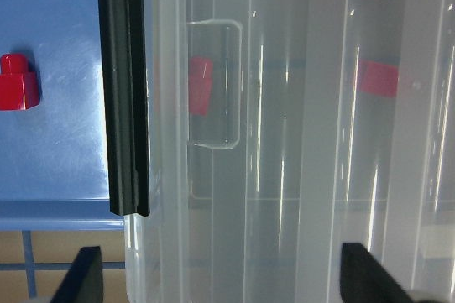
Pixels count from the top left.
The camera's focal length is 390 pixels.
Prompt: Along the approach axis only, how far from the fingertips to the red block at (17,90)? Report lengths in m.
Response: 0.241 metres

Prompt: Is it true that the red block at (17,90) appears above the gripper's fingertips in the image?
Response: Yes

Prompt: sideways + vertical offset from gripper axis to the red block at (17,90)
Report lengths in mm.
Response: Left: 188 millimetres; up: 54 millimetres

